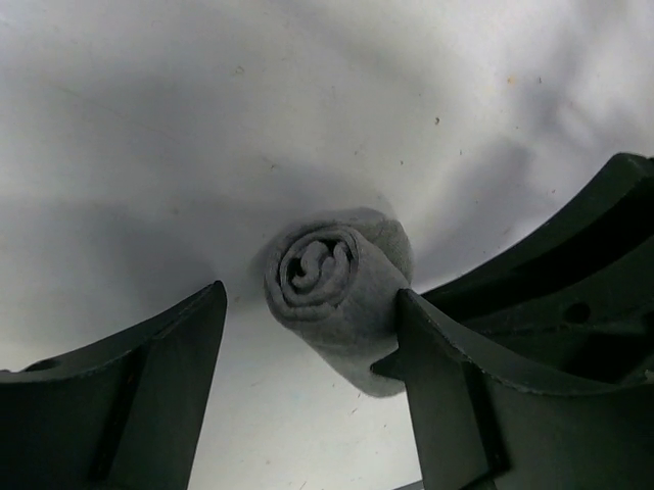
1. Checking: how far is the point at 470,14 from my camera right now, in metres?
0.150
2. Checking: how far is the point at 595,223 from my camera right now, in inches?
5.5
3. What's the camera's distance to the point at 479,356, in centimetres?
8.3
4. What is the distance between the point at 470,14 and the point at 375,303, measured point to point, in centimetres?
11.5
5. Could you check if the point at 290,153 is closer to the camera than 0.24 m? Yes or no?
yes
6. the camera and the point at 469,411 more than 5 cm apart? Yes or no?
yes
